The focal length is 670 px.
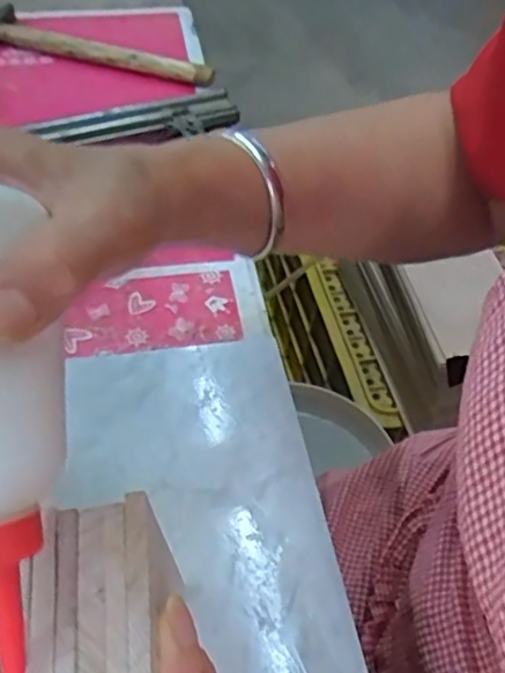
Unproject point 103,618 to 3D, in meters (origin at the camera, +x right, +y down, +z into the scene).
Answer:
(-0.051, 0.097, 0.229)

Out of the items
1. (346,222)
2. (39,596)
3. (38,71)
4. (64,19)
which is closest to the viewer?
(39,596)

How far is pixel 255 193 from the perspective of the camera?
1.005ft

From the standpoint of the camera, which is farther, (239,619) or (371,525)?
(371,525)

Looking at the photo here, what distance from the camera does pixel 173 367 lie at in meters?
0.437

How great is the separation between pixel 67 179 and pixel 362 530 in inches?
12.62

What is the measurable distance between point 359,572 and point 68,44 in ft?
1.900

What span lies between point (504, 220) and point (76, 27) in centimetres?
58.8

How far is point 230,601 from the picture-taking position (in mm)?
340

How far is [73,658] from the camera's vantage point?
220mm

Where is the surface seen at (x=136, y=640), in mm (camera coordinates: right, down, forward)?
(-39, 103, 225)

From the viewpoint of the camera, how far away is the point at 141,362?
43.7 centimetres

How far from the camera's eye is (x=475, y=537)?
23.3 cm

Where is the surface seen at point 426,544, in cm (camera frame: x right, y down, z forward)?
(10.8, 12.8, 40.3)

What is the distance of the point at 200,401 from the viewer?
420 mm

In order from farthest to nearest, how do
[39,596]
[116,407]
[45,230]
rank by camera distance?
[116,407], [39,596], [45,230]

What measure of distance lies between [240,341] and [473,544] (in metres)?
0.249

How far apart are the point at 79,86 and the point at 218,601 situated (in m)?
0.538

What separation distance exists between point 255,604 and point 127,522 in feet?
0.404

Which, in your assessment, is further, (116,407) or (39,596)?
(116,407)

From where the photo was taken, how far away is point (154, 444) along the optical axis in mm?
402

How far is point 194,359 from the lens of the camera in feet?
1.446

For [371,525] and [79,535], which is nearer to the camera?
[79,535]
